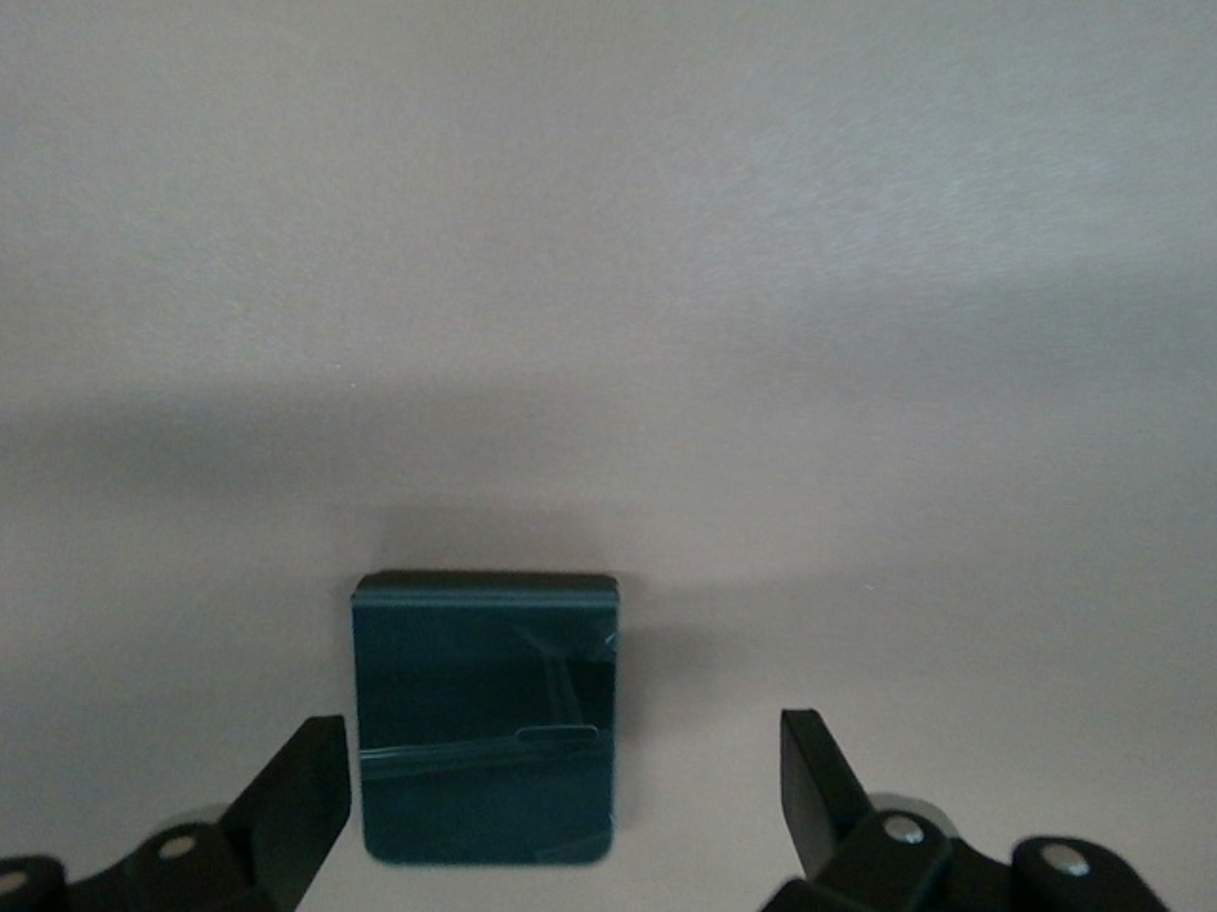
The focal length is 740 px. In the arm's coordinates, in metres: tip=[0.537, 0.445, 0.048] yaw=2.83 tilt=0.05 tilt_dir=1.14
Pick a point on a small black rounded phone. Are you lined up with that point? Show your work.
Small black rounded phone: pixel (485, 719)
Where the gripper would land: (571, 667)
Offset right in the picture ≈ -0.023 m
Offset up in the picture ≈ -0.015 m
Picture right, in the arm's axes = (cos(yaw), sin(yaw)) = (cos(2.83), sin(2.83)) = (-0.952, 0.307)
Picture up, in the arm's axes = (-sin(yaw), cos(yaw)) = (-0.307, -0.952)
Move = offset right · picture right + offset up · picture up = -0.023 · (-0.952, 0.307) + (-0.015) · (-0.307, -0.952) = (0.027, 0.007) m
New position = tip + move = (0.537, 0.445) + (0.027, 0.007) = (0.564, 0.452) m
Length of the move = √(0.027² + 0.007²) = 0.028 m
Lined up (within 0.02 m)? 0.028 ≥ 0.02, so no
